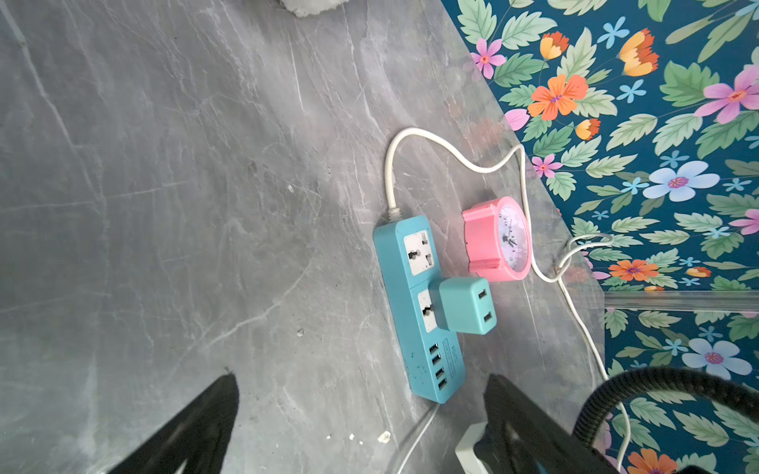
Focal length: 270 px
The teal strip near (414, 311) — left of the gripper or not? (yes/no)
no
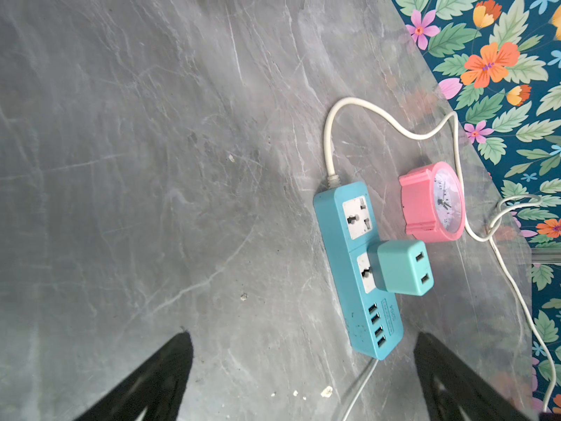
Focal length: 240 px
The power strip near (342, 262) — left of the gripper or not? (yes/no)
no
